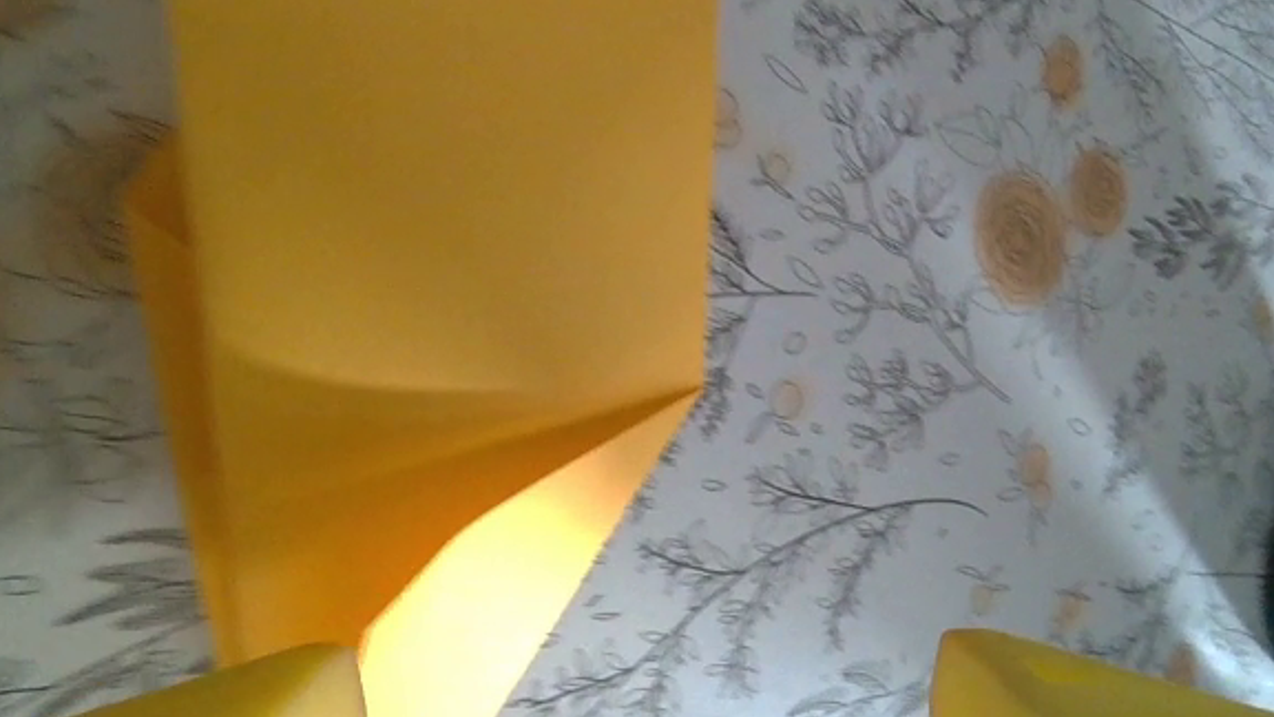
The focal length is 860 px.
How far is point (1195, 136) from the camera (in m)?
0.293
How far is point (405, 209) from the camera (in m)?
0.135
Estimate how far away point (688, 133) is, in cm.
16.5
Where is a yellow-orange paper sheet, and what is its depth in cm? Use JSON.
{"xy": [419, 220], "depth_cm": 13.6}
